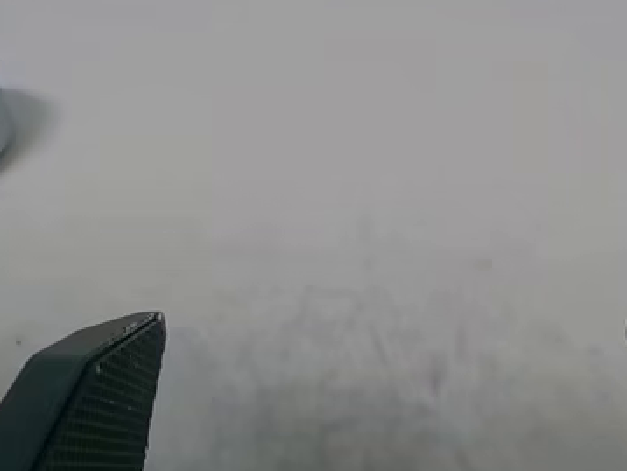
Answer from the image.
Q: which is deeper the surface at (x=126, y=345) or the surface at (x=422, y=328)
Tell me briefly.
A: The more distant is the surface at (x=422, y=328).
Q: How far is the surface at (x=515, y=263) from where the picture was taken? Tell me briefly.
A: Roughly 17.7 cm from the viewpoint.
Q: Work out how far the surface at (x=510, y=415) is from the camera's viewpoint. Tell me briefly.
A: It's roughly 14.3 cm from the lens.
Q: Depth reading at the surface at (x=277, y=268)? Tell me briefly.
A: It's roughly 18.3 cm from the lens.
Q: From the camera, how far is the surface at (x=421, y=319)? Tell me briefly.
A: The camera is 16.6 cm from the surface at (x=421, y=319).
